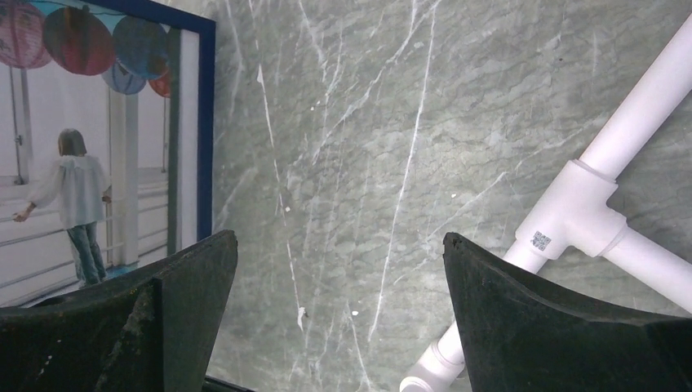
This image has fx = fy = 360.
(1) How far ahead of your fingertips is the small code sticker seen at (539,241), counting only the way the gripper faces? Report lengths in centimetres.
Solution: approx. 5.2 centimetres
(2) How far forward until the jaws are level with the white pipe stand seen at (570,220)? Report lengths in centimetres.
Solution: approx. 5.8 centimetres
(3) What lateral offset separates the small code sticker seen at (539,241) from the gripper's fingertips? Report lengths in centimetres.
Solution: right: 13.6 centimetres
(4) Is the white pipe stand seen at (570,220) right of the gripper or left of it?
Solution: right
